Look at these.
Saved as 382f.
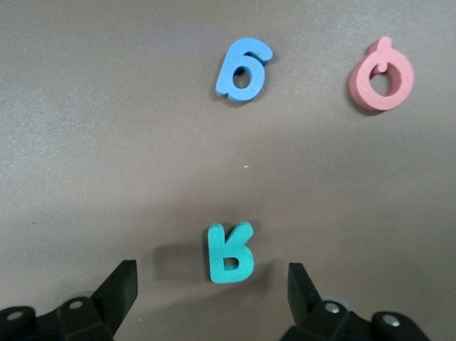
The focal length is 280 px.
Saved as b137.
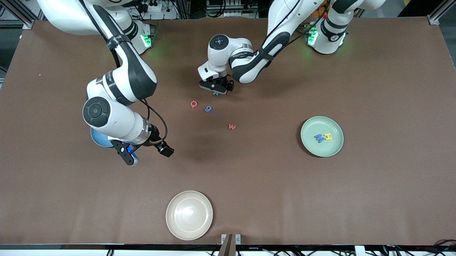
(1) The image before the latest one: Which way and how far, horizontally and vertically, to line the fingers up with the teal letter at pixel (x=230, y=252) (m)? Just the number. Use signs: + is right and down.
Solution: (0.011, -0.020)
